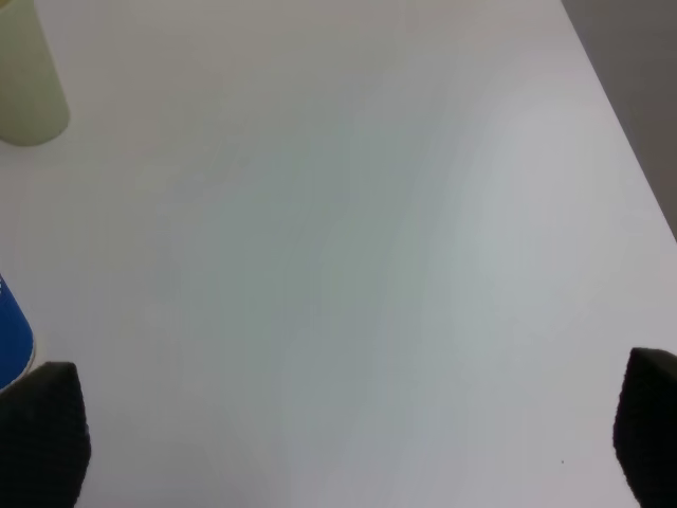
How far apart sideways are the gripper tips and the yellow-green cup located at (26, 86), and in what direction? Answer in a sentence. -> Measured left/right from the fingertips, the yellow-green cup located at (26, 86) sits 19.8 centimetres to the left.
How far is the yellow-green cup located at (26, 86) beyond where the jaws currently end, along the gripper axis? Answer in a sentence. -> In the pointing direction, the distance still to close between the jaws and the yellow-green cup located at (26, 86) is 31.7 centimetres.
